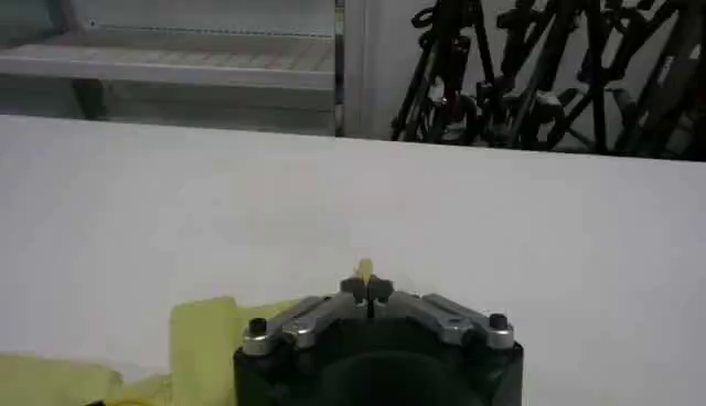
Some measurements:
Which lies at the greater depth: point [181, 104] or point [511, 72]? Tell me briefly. Point [181, 104], I'd say.
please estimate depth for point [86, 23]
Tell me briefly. About 100.9 cm.
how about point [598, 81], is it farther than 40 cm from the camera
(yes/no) Yes
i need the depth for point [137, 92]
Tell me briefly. Looks like 121.3 cm.
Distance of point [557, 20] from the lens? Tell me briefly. That's 83.5 cm.
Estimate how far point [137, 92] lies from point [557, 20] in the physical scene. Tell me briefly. Looks like 125.8 cm.
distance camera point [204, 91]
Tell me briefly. Approximately 118.5 cm.
